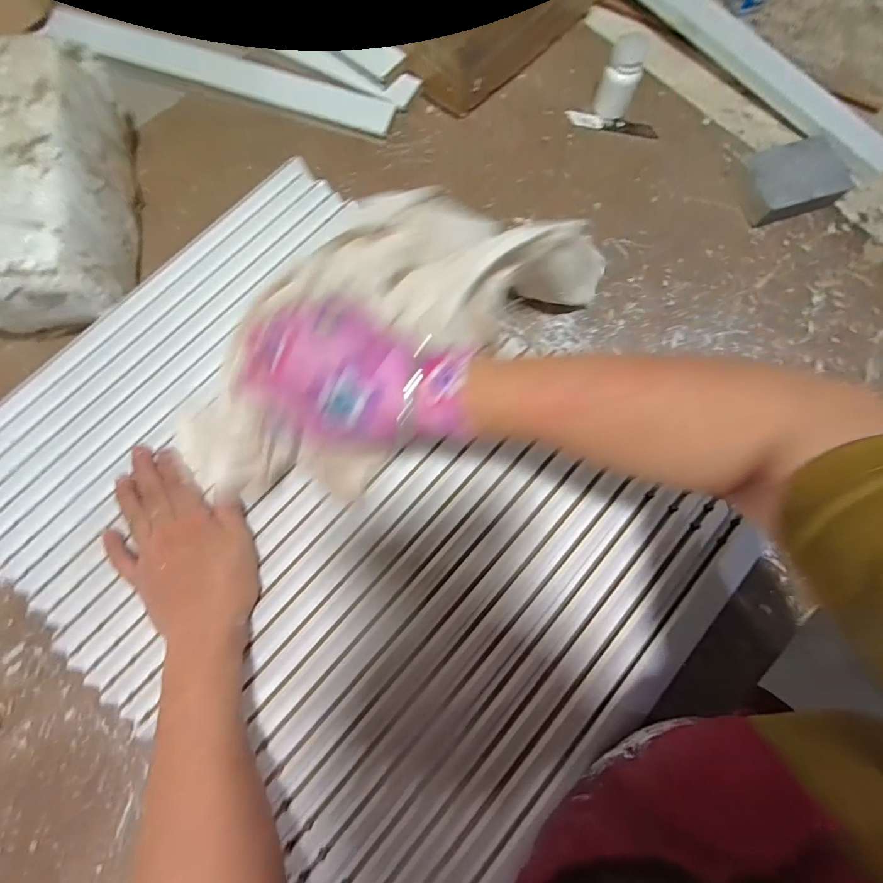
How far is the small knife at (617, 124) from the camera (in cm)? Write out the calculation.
Edge pixels: (566, 117), (657, 134)
Physical size across the view ≈ 10.5 cm
Size in pixels = √((657 − 566)² + (134 − 117)²) = 93 px
Focal length ≈ 420 px
Distance = focal length × physical size ÷ size in pixels = 420 × 10.5 ÷ 93 = 47.4 cm
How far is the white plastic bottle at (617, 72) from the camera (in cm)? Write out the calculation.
Edge pixels: (638, 32), (604, 121)
Physical size across the view ≈ 10.0 cm
Size in pixels = √((638 − 604)² + (121 − 32)²) = 95 px
Distance = focal length × physical size ÷ size in pixels = 420 × 10.0 ÷ 95 = 44.2 cm
